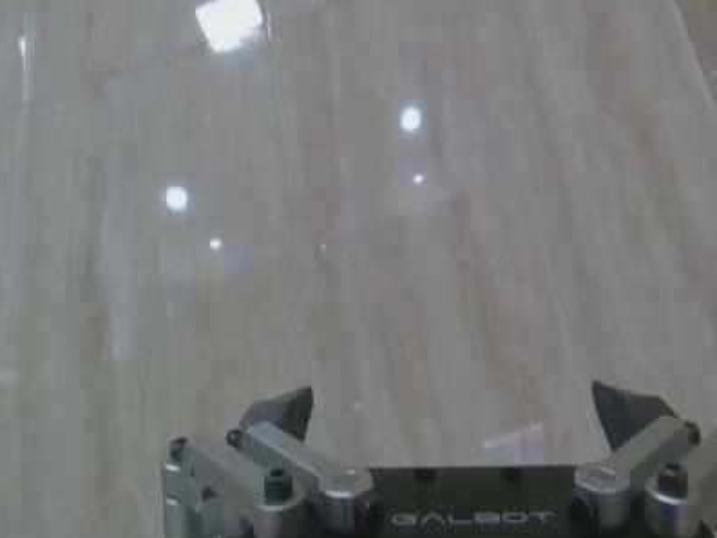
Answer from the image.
What's the range from the camera to the spot at pixel [426, 35]? 68.2 centimeters.
What's the range from the camera to the spot at pixel [192, 352]? 62.1 centimeters.
What's the range from the camera to the spot at pixel [468, 422]? 53.3 centimeters.
What's the range from the camera to the spot at pixel [236, 379]? 60.0 centimeters.
